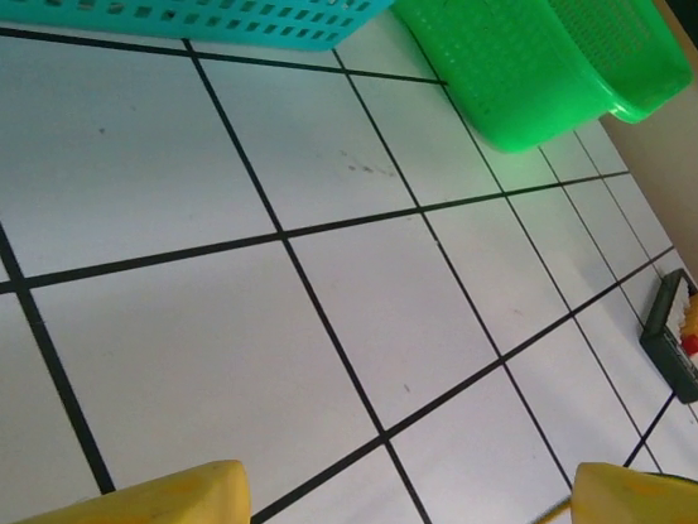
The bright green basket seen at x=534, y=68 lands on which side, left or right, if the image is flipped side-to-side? Left.
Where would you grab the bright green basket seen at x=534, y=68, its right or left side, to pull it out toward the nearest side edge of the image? Right.
